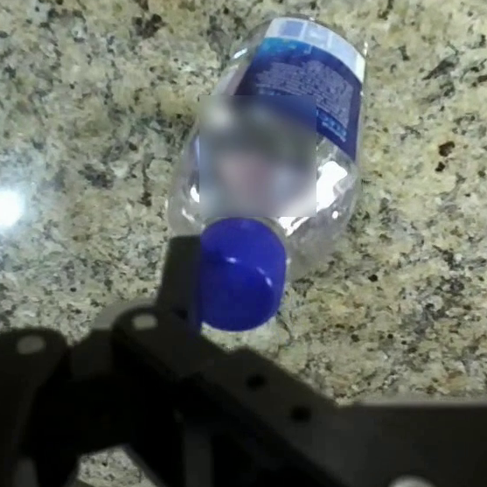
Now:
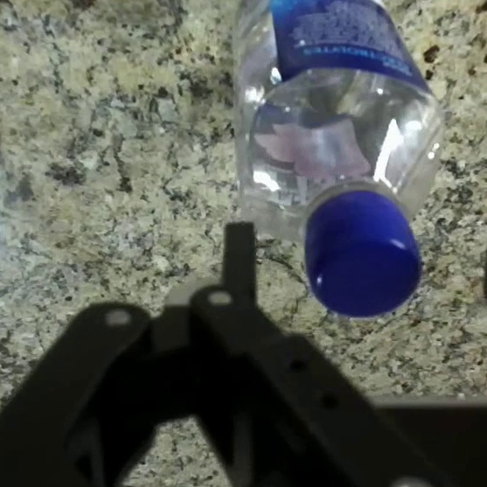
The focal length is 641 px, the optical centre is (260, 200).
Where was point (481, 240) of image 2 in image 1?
[465, 334]
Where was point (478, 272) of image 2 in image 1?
[458, 365]
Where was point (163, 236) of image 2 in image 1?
hidden
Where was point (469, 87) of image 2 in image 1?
[476, 187]
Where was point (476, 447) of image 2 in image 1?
on the gripper
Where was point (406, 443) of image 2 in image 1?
on the gripper
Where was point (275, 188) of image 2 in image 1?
moved
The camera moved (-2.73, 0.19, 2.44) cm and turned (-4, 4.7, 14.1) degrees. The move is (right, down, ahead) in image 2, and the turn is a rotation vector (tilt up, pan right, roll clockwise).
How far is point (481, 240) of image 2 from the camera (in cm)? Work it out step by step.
Match in image 1: (465, 334)
Lens distortion: small
Corrected for the turn = (465, 334) rotated by (4, -4.7, -14.1) degrees = (427, 240)
Shift in x = 427 - 481 = -54 px
Pixels from centre = 427 - 260 = 167 px
Depth = (focal length * move right - pixels from centre * move ahead) / shift = (641 * (-2.73) - 167 * 2.44) / (-54) = (-1749.93 - 407.48) / (-54) = -2157.41 / (-54) = 40.0 cm
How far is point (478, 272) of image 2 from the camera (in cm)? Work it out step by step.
Match in image 1: (458, 365)
Lens distortion: small
Corrected for the turn = (458, 365) rotated by (4, -4.7, -14.1) degrees = (427, 271)
Shift in x = 427 - 478 = -51 px
Pixels from centre = 427 - 260 = 167 px
Depth = (focal length * move right - pixels from centre * move ahead) / shift = (641 * (-2.73) - 167 * 2.44) / (-51) = (-1749.93 - 407.48) / (-51) = -2157.41 / (-51) = 42.3 cm
